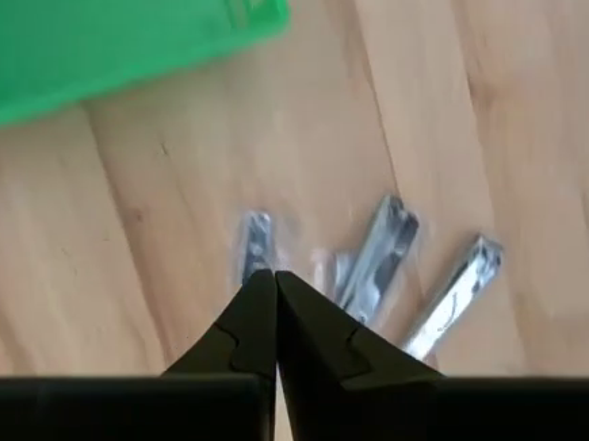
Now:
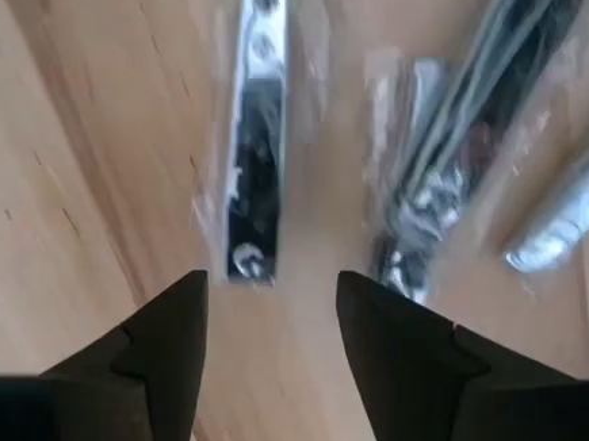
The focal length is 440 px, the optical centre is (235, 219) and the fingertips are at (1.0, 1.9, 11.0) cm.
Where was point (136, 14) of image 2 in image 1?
[187, 224]
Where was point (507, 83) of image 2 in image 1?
[384, 267]
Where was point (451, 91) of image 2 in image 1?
[355, 270]
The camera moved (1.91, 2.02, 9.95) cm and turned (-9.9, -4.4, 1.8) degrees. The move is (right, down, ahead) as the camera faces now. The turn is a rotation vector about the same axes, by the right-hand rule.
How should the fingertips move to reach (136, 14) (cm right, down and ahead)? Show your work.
Match in image 1: (187, 224)
Lens distortion: small
Corrected for the turn = (187, 224) rotated by (9.9, 4.4, -1.8) degrees = (220, 149)
Shift in y = 149 − 14 = 135 px
Pixels from centre = 149 − 219 = -70 px
Depth = (focal length × move down − pixels from centre × move ahead) ÷ shift = (440 × 2.02 − (-70) × 9.95) ÷ 135 = (888.8 − (-696.5)) ÷ 135 = 1585.3 ÷ 135 = 11.7 cm
Right of the camera = (x − centre x) × depth ÷ focal length = (136 − 235) × 11.7 ÷ 440 = -2.6 cm
Down from the camera = (y − centre y) × depth ÷ focal length = (14 − 219) × 11.7 ÷ 440 = -5.5 cm
From the fingertips = (right, down, depth) − fingertips = (-2.6, -5.5, 11.7) − (1.0, 1.9, 11.0) = (-3.6, -7.4, 0.7) cm
Between the fingers? no
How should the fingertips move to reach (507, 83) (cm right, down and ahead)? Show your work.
Match in image 1: (384, 267)
Lens distortion: small
Corrected for the turn = (384, 267) rotated by (9.9, 4.4, -1.8) degrees = (423, 186)
Shift in y = 186 − 83 = 103 px
Pixels from centre = 186 − 219 = -33 px
Depth = (focal length × move down − pixels from centre × move ahead) ÷ shift = (440 × 2.02 − (-33) × 9.95) ÷ 103 = (888.8 − (-328.35)) ÷ 103 = 1217.15 ÷ 103 = 11.8 cm
Right of the camera = (x − centre x) × depth ÷ focal length = (507 − 235) × 11.8 ÷ 440 = 7.3 cm
Down from the camera = (y − centre y) × depth ÷ focal length = (83 − 219) × 11.8 ÷ 440 = -3.6 cm
From the fingertips = (right, down, depth) − fingertips = (7.3, -3.6, 11.8) − (1.0, 1.9, 11.0) = (6.3, -5.5, 0.8) cm
Between the fingers? no
